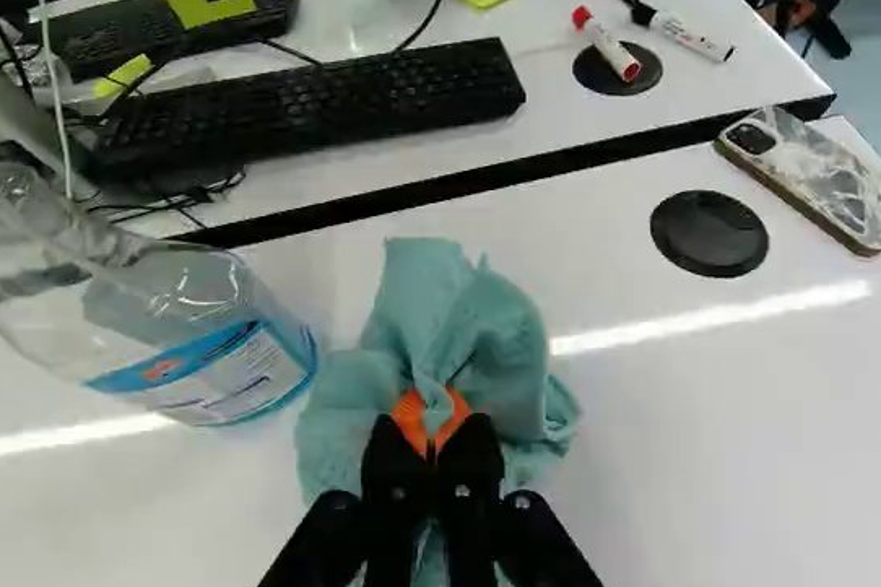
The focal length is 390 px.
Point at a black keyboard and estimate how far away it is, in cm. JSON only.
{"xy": [314, 109], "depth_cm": 38.7}
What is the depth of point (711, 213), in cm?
32.8
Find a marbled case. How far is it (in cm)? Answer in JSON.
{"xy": [821, 179], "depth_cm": 32.4}
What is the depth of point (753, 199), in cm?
33.4
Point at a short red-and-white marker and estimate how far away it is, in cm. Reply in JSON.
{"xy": [603, 44], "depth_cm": 40.3}
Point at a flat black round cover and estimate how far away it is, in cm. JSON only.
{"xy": [709, 234], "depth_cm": 32.0}
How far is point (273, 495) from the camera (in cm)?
26.9
